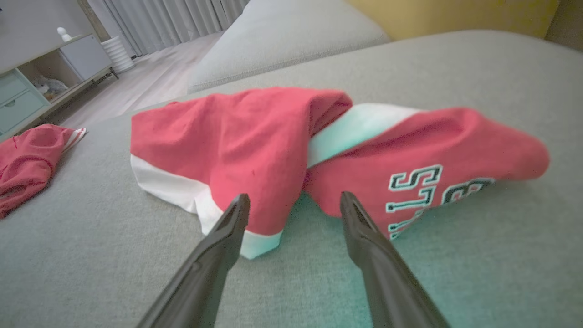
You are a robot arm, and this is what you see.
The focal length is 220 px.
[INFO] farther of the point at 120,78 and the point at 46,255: The point at 120,78
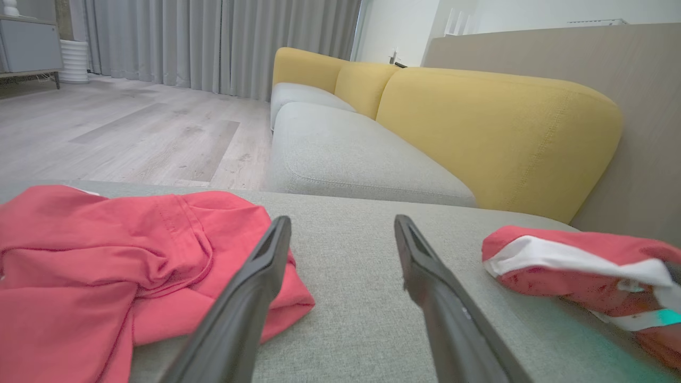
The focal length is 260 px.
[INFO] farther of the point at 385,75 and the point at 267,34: The point at 267,34
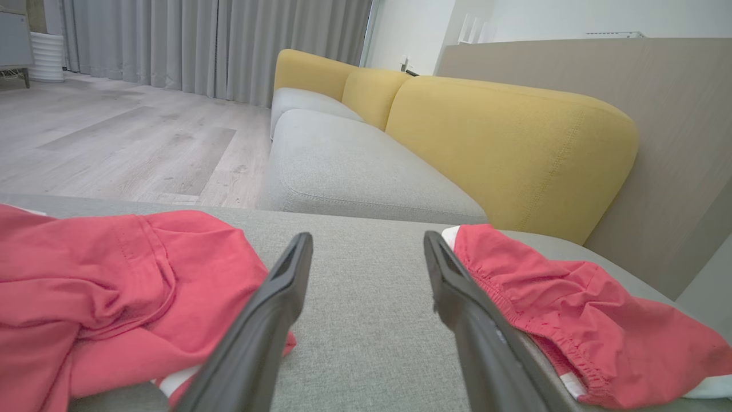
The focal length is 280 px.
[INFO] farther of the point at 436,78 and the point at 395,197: The point at 436,78
